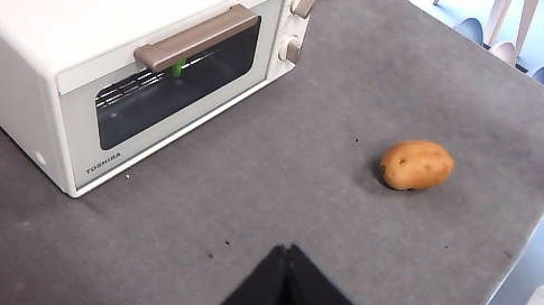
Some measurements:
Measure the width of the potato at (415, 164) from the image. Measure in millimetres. ~61 millimetres
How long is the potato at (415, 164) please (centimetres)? ~9 centimetres
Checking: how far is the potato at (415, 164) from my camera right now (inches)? ~25 inches
